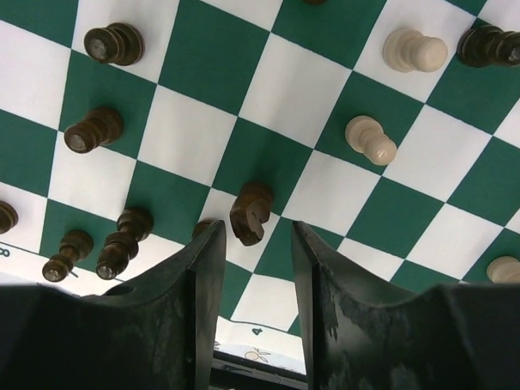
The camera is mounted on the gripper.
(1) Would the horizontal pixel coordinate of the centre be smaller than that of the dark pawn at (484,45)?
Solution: yes
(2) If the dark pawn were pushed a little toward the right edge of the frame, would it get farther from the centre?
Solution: yes
